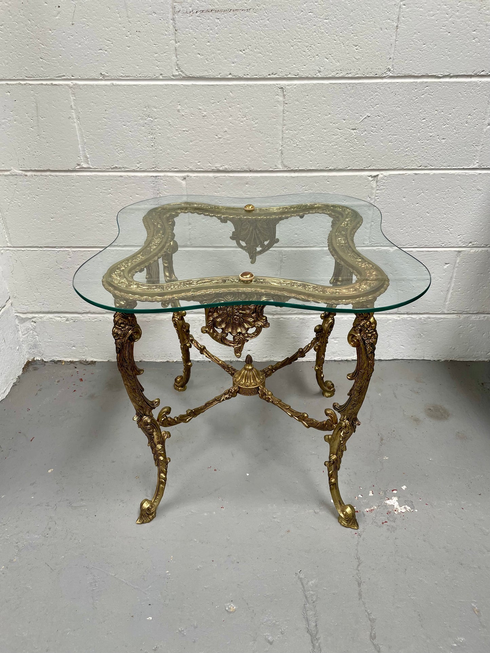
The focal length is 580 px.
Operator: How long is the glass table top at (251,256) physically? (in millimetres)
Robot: Approximately 592 mm.
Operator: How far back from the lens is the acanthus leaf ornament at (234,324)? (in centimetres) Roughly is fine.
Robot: Approximately 95 cm.
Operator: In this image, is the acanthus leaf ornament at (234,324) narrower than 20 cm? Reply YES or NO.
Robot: YES.
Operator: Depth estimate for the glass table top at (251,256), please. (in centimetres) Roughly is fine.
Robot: Approximately 103 cm.
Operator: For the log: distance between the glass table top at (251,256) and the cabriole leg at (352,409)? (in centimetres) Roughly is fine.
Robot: Approximately 32 cm.
